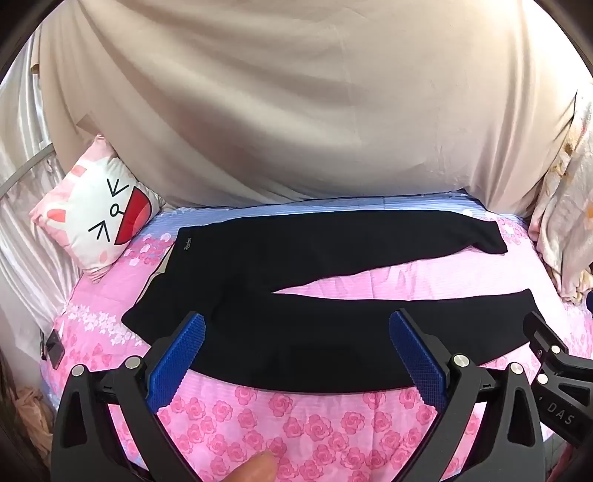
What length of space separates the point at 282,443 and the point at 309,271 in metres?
0.321

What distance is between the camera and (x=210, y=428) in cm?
24.8

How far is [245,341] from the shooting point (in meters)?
0.354

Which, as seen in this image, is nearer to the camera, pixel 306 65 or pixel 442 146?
pixel 306 65

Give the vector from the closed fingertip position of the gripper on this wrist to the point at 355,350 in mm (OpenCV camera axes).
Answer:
(88, 123, 192)

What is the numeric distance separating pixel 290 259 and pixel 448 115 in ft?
1.512

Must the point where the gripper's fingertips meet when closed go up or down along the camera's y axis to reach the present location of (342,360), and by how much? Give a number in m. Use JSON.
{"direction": "down", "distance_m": 0.135}

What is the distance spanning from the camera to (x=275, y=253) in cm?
49.8

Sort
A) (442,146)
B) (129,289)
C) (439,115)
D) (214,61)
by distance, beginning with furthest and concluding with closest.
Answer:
1. (129,289)
2. (442,146)
3. (439,115)
4. (214,61)

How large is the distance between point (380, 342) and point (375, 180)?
344 millimetres

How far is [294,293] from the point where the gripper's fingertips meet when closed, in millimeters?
283

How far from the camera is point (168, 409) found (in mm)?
264

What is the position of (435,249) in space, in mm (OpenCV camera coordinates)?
(306, 2, 448)

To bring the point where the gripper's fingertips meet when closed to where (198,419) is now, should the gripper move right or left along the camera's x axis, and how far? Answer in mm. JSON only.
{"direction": "left", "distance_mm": 155}

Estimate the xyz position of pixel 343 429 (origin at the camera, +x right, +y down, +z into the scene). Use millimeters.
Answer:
(63, 253, 242)

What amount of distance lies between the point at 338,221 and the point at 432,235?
234 millimetres

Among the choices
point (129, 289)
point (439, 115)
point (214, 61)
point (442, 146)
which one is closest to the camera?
point (214, 61)

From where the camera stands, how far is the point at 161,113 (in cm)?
38.5

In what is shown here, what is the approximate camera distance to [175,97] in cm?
34.4

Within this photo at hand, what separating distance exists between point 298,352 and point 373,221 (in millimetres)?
346

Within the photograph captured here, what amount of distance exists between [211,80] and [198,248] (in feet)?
1.282

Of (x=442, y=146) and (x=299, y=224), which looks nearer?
(x=442, y=146)

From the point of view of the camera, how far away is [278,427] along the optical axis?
0.253m

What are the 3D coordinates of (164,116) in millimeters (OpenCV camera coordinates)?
(-307, -300, 395)

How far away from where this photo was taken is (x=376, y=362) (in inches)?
11.90

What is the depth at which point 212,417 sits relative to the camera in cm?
26.2
